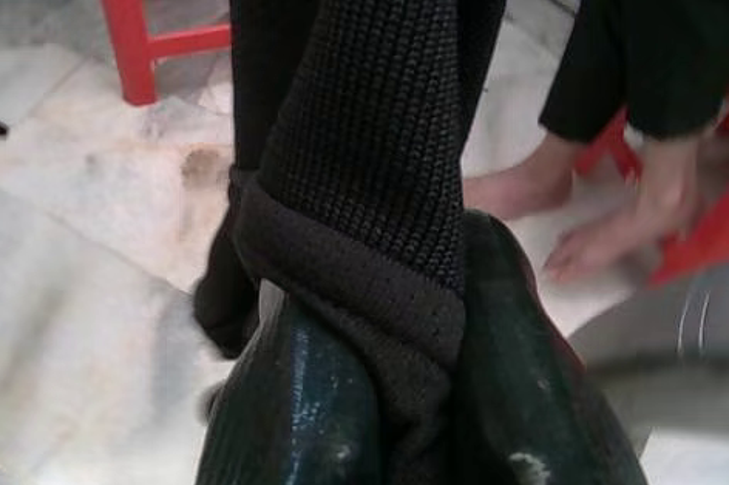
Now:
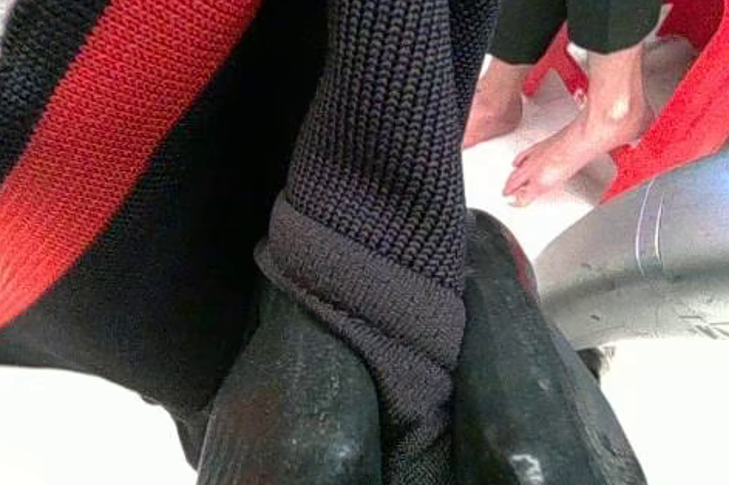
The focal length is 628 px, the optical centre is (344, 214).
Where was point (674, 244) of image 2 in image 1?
[718, 332]
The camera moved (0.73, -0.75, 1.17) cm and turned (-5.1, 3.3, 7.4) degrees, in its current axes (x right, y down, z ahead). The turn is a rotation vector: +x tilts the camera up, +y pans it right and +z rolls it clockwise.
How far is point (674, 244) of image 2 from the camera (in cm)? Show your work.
Same point in image 1: (718, 332)
Lens distortion: small
With the camera's turn undone = (718, 332) rotated by (5.1, -3.3, -7.4) degrees = (675, 228)
Parallax in y = 228 - 244 = -16 px
Pixels from centre = 228 - 214 = 14 px
Depth = (focal length × move down - pixels from centre × move ahead) / parallax = (628 × (-0.75) - 14 × 1.17) / (-16) = (-471 - 16.38) / (-16) = -487.38 / (-16) = 30.5 cm
